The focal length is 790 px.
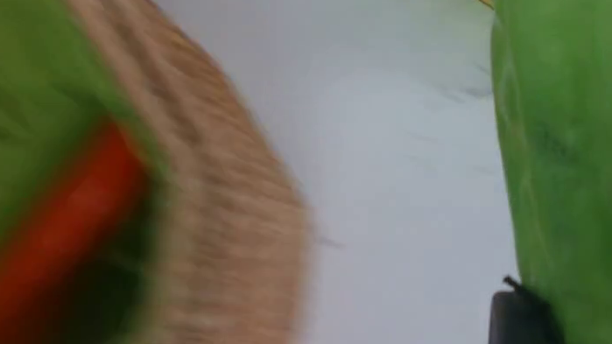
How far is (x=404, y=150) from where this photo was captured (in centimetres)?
36.8

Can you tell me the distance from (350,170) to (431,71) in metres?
0.061

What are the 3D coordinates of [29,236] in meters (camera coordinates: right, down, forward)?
(-0.114, 0.027, 0.347)

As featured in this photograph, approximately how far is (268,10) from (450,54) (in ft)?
0.306

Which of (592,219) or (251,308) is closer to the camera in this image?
(592,219)

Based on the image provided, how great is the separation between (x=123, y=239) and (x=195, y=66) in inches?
4.02

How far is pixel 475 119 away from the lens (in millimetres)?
363

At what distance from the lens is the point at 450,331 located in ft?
1.137

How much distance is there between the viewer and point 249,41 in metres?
0.394

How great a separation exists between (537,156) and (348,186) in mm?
278

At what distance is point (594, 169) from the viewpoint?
3.37 inches

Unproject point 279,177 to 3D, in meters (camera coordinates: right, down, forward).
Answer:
(-0.011, 0.002, 0.337)

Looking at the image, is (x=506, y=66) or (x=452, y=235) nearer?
(x=506, y=66)

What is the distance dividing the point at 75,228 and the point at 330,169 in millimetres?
113

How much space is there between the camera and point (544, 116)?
0.090m

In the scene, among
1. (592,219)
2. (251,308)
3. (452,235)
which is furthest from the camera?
(452,235)

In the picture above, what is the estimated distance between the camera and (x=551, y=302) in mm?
95

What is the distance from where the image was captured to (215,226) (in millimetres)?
248

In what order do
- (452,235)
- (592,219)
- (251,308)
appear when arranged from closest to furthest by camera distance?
(592,219)
(251,308)
(452,235)

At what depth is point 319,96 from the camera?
381mm

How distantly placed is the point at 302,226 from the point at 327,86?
0.233 feet

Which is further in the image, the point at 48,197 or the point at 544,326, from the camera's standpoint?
the point at 48,197

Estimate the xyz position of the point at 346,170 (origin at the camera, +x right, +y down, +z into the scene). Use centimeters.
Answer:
(1.9, -0.1, 37.1)
